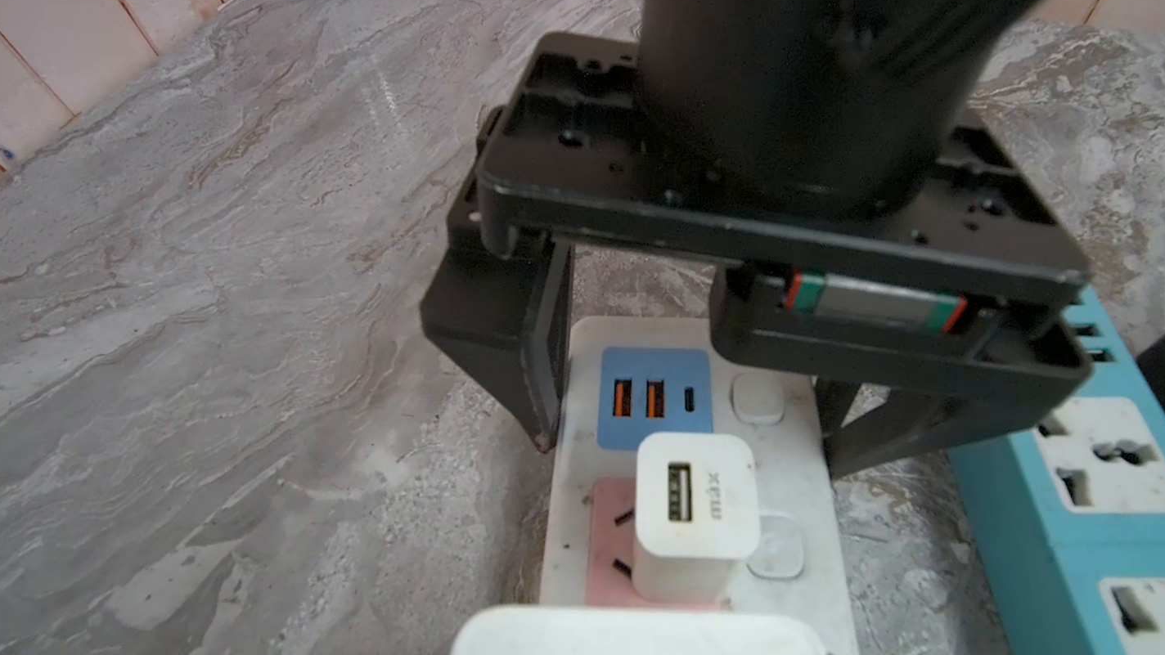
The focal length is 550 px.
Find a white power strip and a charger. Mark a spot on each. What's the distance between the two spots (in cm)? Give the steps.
White power strip: at (810, 597), depth ~ 14.4 cm
Charger: at (695, 491), depth ~ 11.5 cm
Gap across the image ~ 4.6 cm
Depth gap = 14.4 - 11.5 = 2.9 cm
Straight-line distance = sqrt(gap across the image**2 + depth gap**2) = sqrt(4.6**2 + 2.9**2) = 5.4 cm
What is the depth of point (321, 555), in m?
0.174
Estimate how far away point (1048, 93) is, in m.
0.303
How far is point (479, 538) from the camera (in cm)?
17.7
